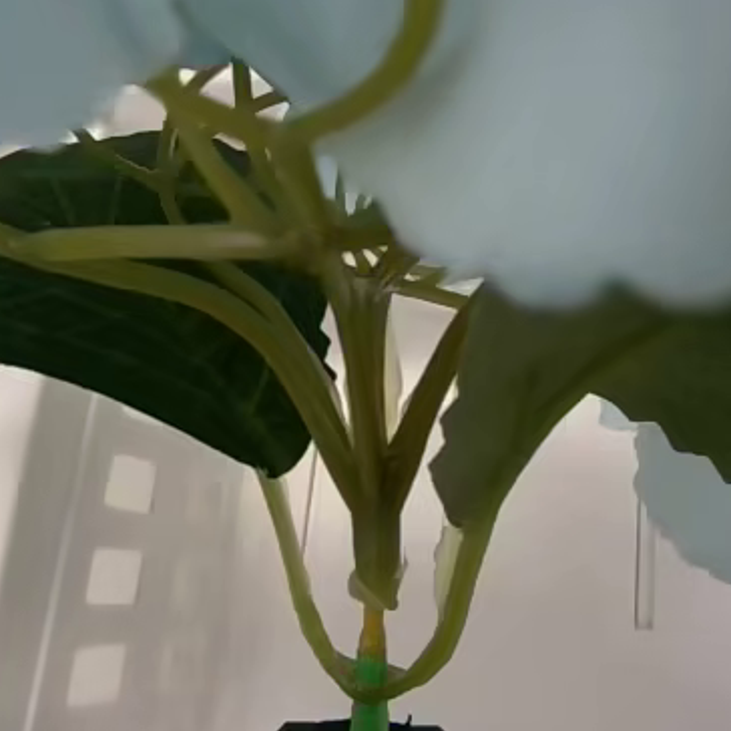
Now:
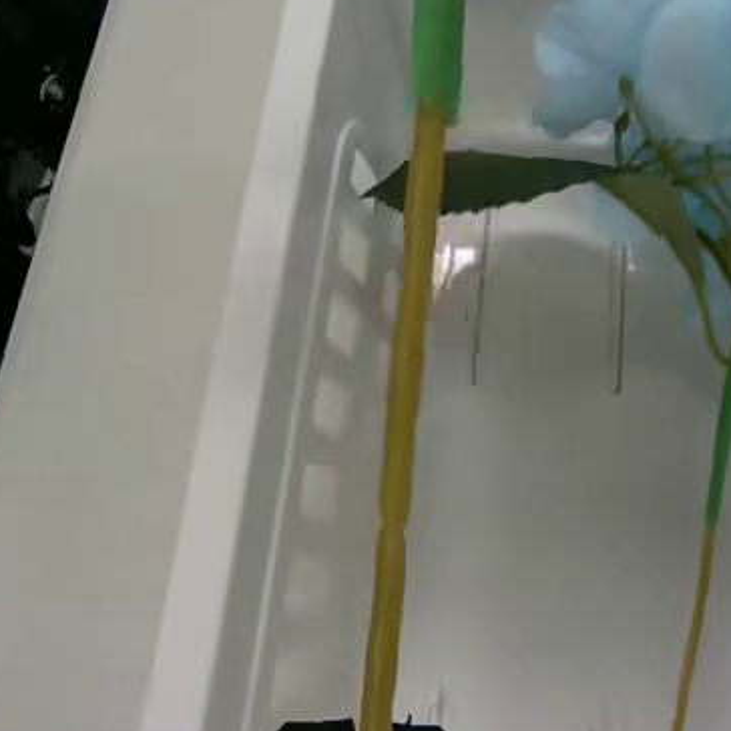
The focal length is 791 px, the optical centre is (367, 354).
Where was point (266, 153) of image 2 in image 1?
out of view
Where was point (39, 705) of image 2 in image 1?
out of view
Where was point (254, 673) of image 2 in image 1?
out of view
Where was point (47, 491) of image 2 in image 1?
out of view
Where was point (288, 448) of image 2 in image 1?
out of view
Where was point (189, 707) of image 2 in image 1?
out of view
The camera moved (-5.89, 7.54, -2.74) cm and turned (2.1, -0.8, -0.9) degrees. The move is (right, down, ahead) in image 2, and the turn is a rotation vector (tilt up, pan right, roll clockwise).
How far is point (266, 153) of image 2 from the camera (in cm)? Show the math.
Same point in image 1: out of view, so can't triangulate
Depth ~ 21.9 cm
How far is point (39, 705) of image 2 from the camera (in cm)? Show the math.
Same point in image 1: out of view, so can't triangulate
Depth ~ 30.8 cm
